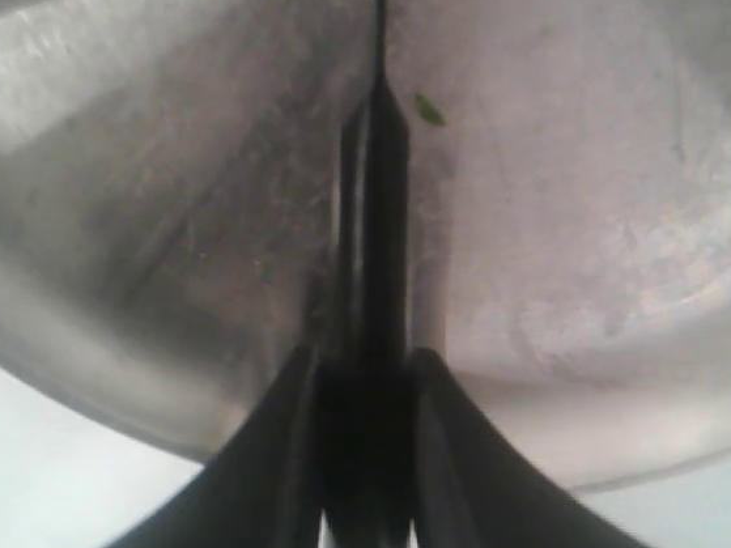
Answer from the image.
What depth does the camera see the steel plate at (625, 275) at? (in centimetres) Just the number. 12.4
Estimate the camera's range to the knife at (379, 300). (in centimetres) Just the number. 11.5
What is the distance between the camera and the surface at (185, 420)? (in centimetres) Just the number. 13.3
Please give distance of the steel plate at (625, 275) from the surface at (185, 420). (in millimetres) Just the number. 92
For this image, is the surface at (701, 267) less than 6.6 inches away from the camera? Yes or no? Yes.
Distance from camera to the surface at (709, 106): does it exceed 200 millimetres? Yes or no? No.
